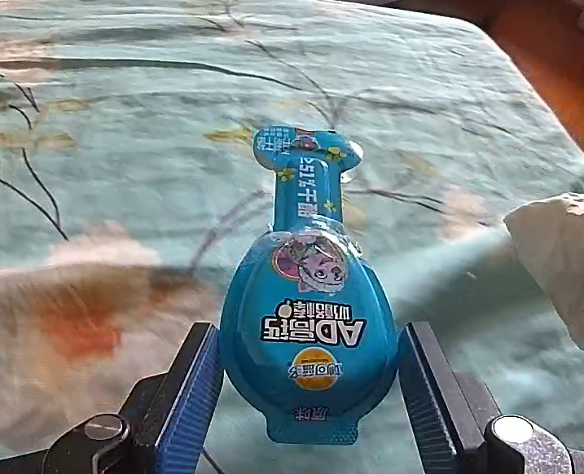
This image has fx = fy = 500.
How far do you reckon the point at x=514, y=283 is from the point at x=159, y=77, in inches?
8.5 in.
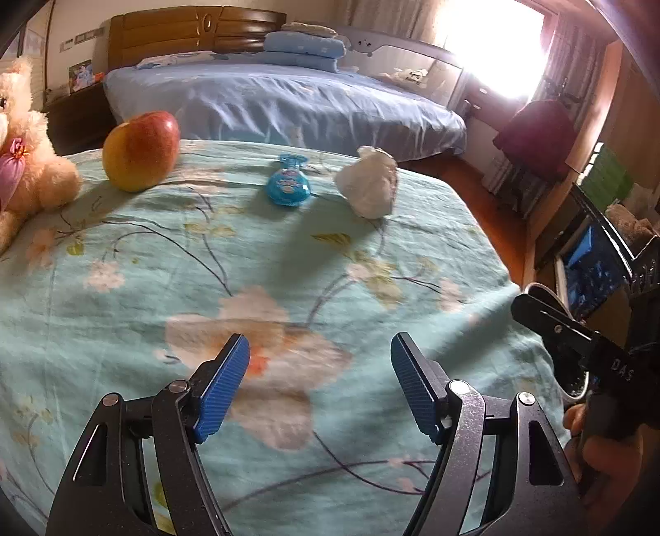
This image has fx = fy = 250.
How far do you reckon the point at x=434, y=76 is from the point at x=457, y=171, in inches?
36.0 in.
